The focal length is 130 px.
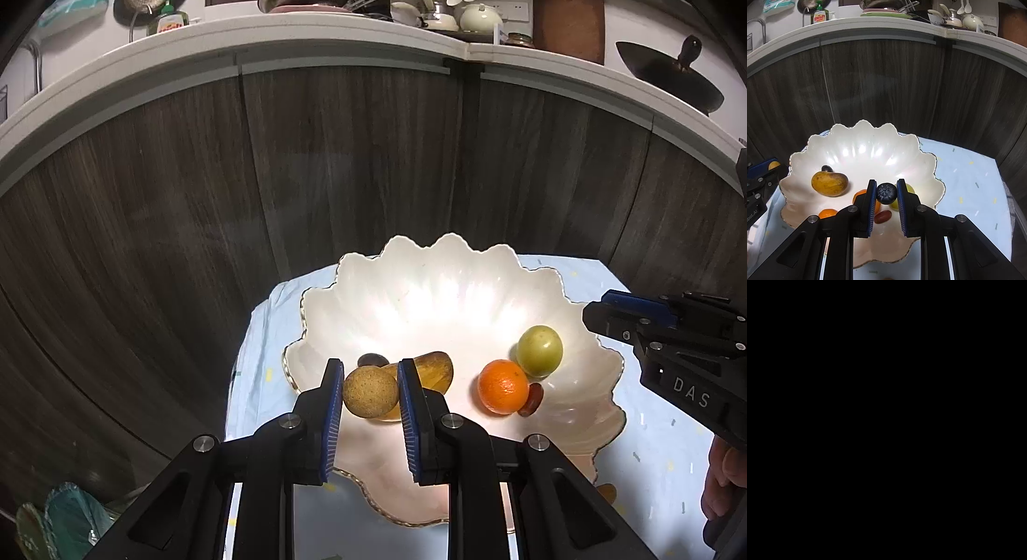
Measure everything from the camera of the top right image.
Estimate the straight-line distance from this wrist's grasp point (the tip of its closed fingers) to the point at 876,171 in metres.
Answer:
0.154

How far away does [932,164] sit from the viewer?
223 millimetres

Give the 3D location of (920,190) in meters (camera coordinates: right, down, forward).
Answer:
(0.060, 0.088, 0.218)

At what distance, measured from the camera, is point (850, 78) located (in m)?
0.380

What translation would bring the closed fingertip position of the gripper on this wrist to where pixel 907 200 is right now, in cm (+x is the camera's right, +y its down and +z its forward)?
(1.4, -0.3, -4.2)

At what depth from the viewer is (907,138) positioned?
0.274 m

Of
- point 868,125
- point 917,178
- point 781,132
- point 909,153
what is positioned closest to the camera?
point 917,178

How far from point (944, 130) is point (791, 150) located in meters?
0.671

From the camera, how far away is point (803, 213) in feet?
0.562

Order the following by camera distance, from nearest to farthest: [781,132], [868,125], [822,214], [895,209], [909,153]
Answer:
[822,214] < [895,209] < [909,153] < [868,125] < [781,132]

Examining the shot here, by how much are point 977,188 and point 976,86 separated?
0.311m

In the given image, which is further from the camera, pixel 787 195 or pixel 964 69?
pixel 964 69

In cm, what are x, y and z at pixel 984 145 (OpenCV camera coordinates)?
(32.5, 1.2, 35.4)

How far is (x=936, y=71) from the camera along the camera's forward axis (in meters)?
0.456

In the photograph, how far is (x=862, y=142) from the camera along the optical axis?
0.301 m

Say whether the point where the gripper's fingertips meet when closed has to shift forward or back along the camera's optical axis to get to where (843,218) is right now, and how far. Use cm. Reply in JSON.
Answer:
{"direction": "back", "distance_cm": 6.2}

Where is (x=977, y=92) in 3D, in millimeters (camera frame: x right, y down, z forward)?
(291, -158, 335)

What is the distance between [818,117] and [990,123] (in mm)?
571

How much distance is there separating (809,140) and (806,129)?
22.5 cm

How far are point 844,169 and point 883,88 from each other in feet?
1.010

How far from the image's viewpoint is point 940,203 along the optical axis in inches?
8.81

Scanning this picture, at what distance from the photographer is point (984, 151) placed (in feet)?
1.183

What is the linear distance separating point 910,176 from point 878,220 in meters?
0.106

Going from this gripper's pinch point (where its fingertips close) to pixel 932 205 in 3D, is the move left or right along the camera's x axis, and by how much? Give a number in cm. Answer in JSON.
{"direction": "right", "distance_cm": 6.9}

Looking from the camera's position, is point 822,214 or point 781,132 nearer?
point 822,214

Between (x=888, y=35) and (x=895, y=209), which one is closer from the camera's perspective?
(x=895, y=209)

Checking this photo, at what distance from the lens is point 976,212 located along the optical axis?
0.640 feet
